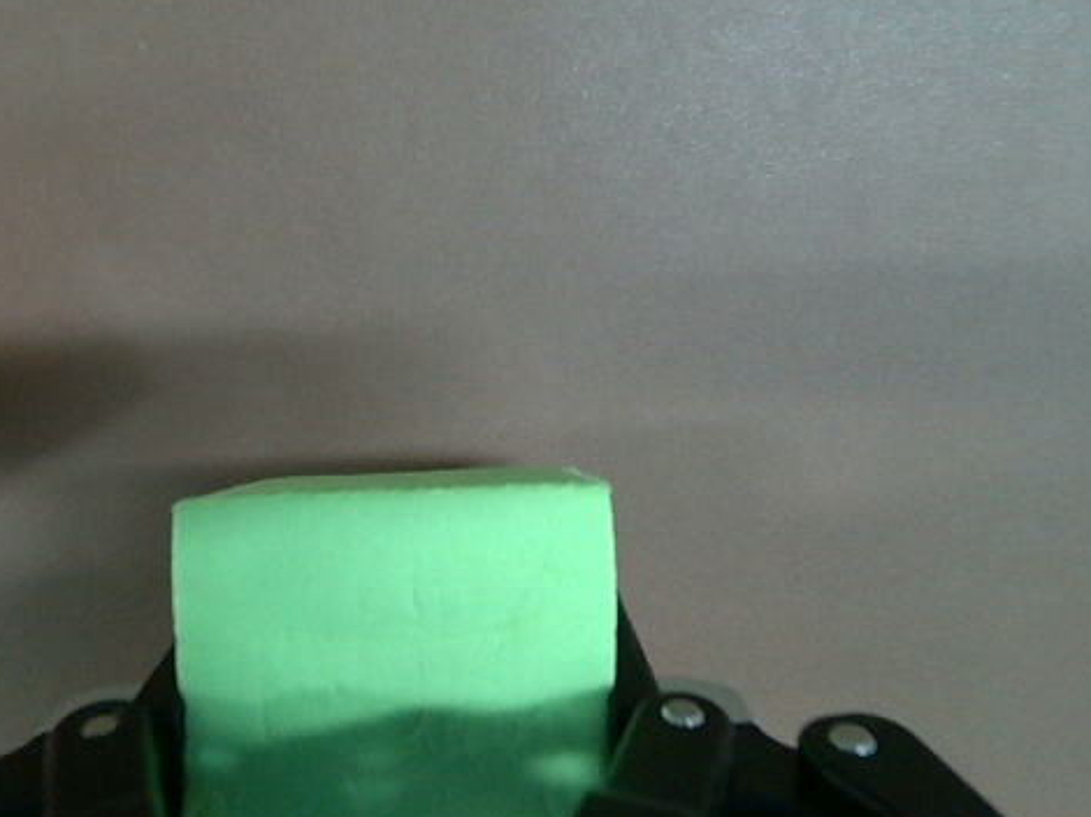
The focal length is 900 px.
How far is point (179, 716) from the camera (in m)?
0.119
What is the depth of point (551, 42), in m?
0.202
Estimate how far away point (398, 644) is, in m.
0.116
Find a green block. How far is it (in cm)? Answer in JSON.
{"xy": [393, 639], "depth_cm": 11.6}
